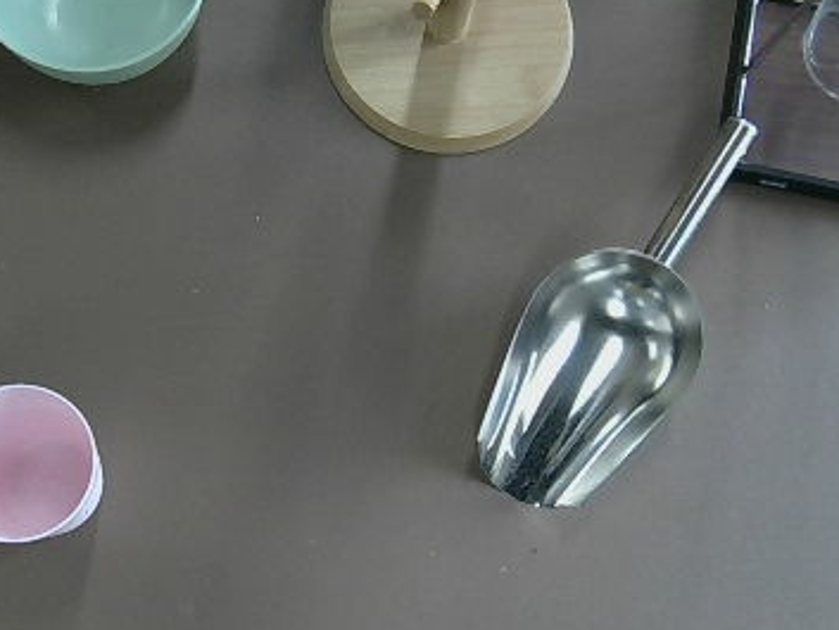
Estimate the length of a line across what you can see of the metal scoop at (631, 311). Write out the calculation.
True size ≈ 8.7 cm
Edges: (572, 261), (696, 366)
Apparent size = √((696 - 572)² + (366 - 261)²) = 162 px
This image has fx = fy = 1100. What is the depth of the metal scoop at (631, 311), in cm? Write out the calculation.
Distance = focal length × true size / apparent size = 1100 × 8.7 / 162 = 59.1 cm
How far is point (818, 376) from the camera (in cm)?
63.4
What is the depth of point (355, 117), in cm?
65.3
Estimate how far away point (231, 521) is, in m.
0.606
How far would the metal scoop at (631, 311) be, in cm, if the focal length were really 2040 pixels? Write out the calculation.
Distance = focal length × true size / apparent size = 2040 × 8.7 / 162 = 109.6 cm
